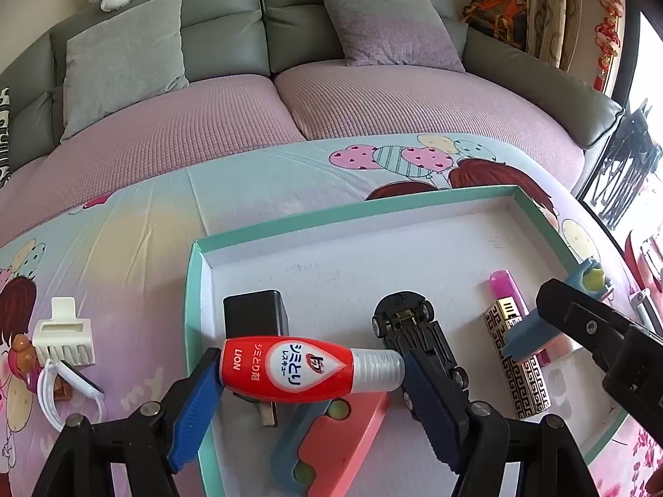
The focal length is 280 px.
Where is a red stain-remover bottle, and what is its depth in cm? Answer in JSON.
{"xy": [287, 369], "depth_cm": 10.1}
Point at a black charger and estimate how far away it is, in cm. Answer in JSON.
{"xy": [255, 314], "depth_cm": 13.6}
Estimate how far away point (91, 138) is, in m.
0.43
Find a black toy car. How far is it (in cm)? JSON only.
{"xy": [415, 335], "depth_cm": 14.3}
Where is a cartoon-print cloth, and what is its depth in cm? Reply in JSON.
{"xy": [130, 238], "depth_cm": 23.1}
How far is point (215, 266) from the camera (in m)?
0.20
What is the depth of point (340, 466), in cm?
11.0
